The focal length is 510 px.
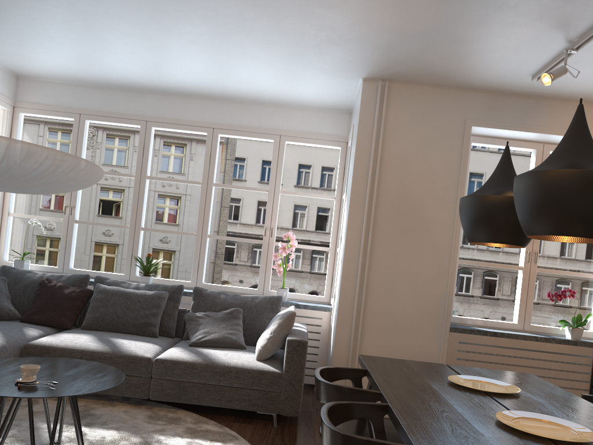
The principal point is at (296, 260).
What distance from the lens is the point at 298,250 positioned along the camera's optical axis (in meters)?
59.1

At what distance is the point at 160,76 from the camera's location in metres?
4.79

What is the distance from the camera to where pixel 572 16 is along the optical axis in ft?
9.67

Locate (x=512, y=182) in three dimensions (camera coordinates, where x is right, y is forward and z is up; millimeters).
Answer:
(1077, 2556, 390)

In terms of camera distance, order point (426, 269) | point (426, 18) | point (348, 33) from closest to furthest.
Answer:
point (426, 18), point (348, 33), point (426, 269)

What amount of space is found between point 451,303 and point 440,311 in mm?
116

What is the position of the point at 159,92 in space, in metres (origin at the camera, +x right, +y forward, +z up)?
(-1.40, 5.25, 1.72)

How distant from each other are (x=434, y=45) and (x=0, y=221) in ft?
14.7

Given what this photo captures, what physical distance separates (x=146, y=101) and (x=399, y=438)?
4.25 metres

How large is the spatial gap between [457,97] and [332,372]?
2732mm

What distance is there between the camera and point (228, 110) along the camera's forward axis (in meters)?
5.25

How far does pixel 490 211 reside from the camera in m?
2.48

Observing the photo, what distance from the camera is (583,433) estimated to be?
1939 millimetres

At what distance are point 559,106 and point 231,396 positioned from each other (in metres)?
3.53

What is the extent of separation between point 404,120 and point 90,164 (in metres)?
2.57

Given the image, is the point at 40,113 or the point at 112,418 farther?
the point at 40,113

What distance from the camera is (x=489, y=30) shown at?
3.22m

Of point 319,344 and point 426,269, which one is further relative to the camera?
point 319,344

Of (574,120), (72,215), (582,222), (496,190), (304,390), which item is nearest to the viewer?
(582,222)

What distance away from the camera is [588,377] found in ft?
13.9

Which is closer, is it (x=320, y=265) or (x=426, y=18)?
(x=426, y=18)

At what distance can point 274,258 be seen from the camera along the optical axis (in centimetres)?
511

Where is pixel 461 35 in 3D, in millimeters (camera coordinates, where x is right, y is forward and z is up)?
(1070, 3327, 1464)
